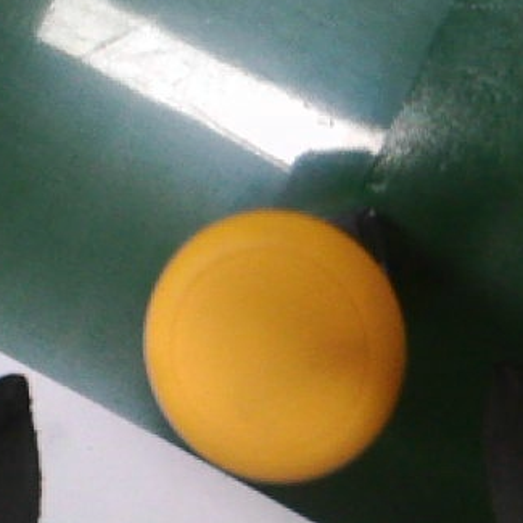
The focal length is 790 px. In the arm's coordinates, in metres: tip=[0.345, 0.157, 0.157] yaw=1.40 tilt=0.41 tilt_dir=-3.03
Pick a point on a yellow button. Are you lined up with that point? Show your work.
Yellow button: pixel (272, 337)
Spot straight below the gripper: (276, 430)
Gap right in the image: about 0.001 m
Gap up in the image: about 0.014 m
Image right, in the arm's axes = (cos(yaw), sin(yaw)) = (cos(1.40), sin(1.40)) = (0.170, 0.985)
Image up, in the arm's axes = (-sin(yaw), cos(yaw)) = (-0.985, 0.170)
Move = gap right * image right + gap up * image up = 0.001 * (0.170, 0.985) + 0.014 * (-0.985, 0.170) = (-0.014, 0.003) m
Target = tip + move = (0.345, 0.157) + (-0.014, 0.003) = (0.331, 0.160) m
Length of the move = sqrt((-0.014)^2 + 0.003^2) = 0.014 m
Lined up (within 0.02 m)? 0.014 < 0.02, so yes
